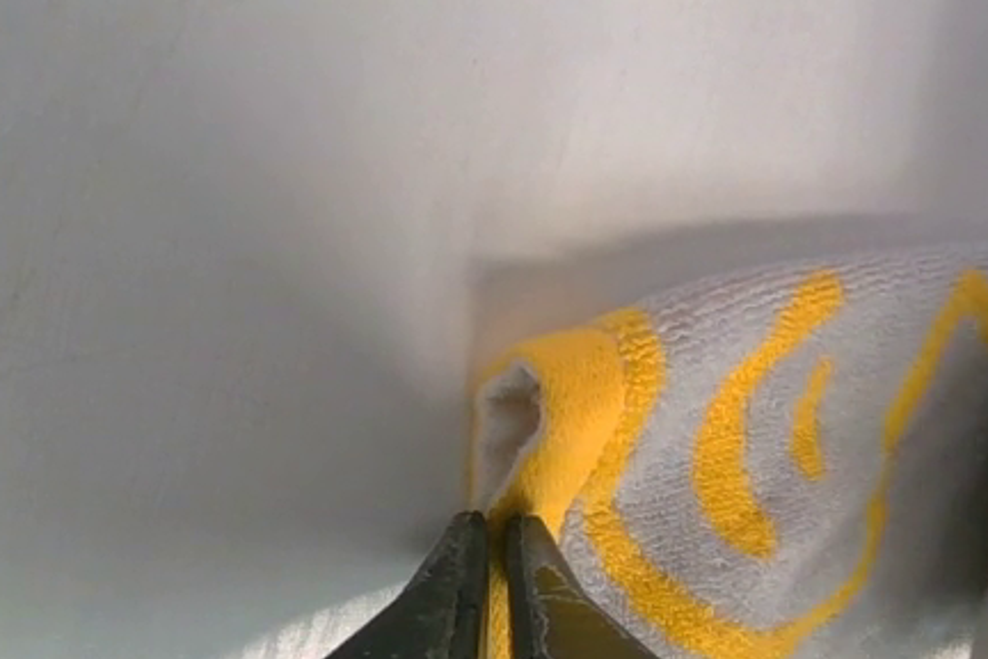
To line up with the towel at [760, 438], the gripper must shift right.
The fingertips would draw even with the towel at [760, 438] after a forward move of 2.7 centimetres.
